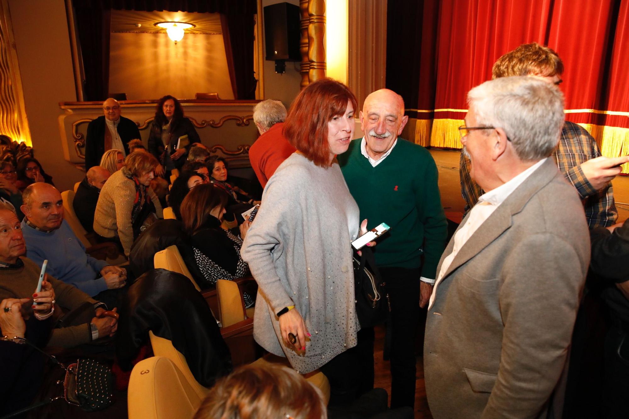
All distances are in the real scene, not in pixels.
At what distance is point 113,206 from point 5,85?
452 cm

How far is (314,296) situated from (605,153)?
449cm

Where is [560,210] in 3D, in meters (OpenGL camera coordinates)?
(0.53, 0.00, -0.87)

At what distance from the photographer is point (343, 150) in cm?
143

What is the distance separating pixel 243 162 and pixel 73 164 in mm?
2605

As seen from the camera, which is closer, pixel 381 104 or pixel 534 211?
pixel 534 211

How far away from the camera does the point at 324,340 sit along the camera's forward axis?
1.48m

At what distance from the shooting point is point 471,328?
3.38ft

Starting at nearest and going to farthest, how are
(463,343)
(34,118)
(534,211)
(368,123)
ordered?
(534,211) → (463,343) → (368,123) → (34,118)

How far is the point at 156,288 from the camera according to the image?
4.78ft

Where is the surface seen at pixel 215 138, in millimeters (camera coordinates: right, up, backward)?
(-1654, 1194, -6746)

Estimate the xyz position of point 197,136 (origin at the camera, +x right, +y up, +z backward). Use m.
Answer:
(-1.53, 0.96, -5.30)

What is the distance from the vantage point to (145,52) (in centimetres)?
925

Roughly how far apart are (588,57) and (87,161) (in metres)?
6.09

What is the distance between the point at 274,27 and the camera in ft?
22.3

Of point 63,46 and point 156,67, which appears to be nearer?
point 63,46

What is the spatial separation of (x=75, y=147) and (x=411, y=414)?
6.32 metres

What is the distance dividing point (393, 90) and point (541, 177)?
685 centimetres

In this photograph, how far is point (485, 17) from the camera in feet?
19.1

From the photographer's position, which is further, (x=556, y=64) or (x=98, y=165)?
(x=98, y=165)

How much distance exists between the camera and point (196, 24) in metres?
9.20

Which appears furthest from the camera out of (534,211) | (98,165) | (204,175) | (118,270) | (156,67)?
(156,67)

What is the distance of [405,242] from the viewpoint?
185 centimetres
